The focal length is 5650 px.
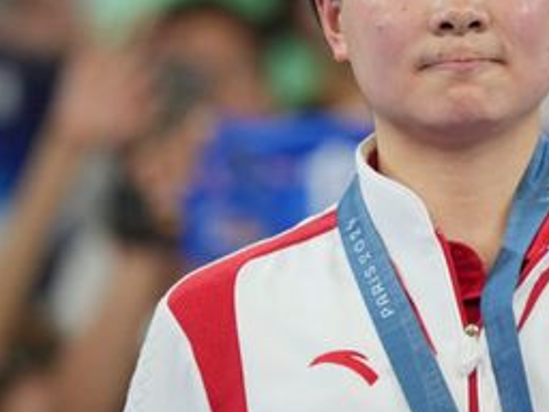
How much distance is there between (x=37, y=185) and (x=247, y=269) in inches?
397

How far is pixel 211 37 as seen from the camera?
16131mm

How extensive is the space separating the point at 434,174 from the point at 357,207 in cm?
10

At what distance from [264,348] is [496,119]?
0.33 metres

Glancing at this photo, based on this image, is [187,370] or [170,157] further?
[170,157]

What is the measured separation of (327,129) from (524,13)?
6835 mm

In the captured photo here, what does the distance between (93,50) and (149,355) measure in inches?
409

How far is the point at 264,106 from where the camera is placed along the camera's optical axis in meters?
16.1

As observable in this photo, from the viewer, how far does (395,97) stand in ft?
18.2

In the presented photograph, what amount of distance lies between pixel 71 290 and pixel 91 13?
8.23 feet

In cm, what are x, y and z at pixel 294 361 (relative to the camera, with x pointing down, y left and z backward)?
(15, -2, -556)

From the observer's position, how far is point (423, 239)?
5.63 metres

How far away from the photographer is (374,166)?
5.86 metres

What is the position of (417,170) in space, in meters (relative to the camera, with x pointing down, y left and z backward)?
(-0.04, -0.14, -5.72)

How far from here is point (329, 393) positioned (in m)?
5.50

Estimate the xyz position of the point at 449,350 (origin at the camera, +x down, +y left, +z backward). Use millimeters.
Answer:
(142, -171, -5539)

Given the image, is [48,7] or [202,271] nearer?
[202,271]

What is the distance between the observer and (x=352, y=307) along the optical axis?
5.61 meters

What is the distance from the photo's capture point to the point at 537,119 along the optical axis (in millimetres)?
5765

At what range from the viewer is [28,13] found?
17497 mm

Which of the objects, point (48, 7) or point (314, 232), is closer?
point (314, 232)
